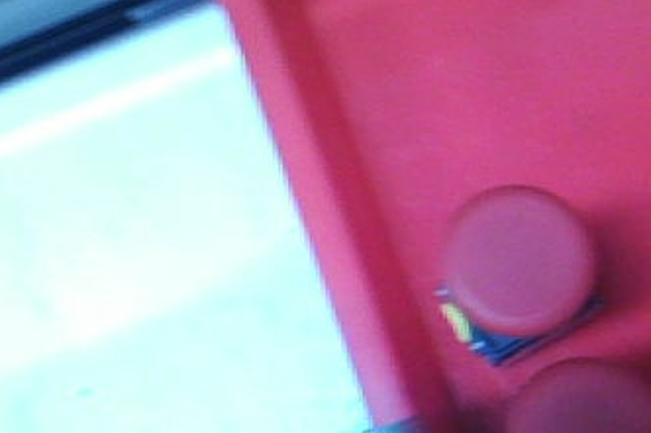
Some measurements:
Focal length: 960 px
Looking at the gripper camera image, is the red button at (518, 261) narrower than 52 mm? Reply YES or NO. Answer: YES
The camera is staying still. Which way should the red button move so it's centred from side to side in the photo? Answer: left
